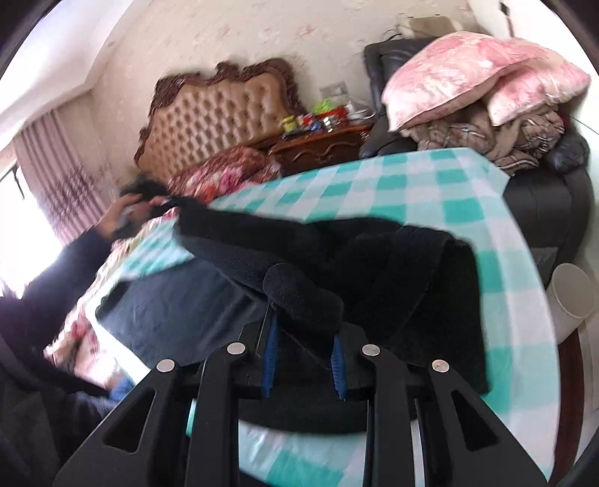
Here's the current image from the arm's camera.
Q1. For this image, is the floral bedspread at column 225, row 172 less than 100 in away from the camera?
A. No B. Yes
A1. B

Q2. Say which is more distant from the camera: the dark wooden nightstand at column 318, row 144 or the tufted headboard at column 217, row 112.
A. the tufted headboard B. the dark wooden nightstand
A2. A

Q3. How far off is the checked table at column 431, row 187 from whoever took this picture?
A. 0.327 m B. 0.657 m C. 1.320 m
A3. A

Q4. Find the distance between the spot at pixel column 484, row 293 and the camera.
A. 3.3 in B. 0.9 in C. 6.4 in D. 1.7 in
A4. C

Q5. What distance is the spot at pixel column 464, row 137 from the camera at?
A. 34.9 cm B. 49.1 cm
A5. B

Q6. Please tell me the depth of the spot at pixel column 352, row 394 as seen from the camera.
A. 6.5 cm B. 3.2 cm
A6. A

